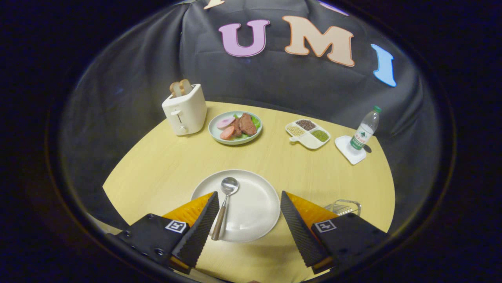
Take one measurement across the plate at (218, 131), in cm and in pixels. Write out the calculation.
Physical span ≈ 21.3 cm
Opposite edges: (208, 127), (262, 127)
Span in pixels = 262 - 208 = 54 px
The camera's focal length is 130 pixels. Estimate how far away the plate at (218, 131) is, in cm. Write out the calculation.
Depth = focal length * physical span / span in pixels = 130 * 21.3 / 54 = 51.3 cm
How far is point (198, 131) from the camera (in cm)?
48.5
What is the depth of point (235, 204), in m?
0.274
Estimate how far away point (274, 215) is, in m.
0.242
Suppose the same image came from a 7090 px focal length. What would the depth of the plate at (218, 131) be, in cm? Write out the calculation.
Depth = focal length * physical span / span in pixels = 7090 * 21.3 / 54 = 2796.6 cm
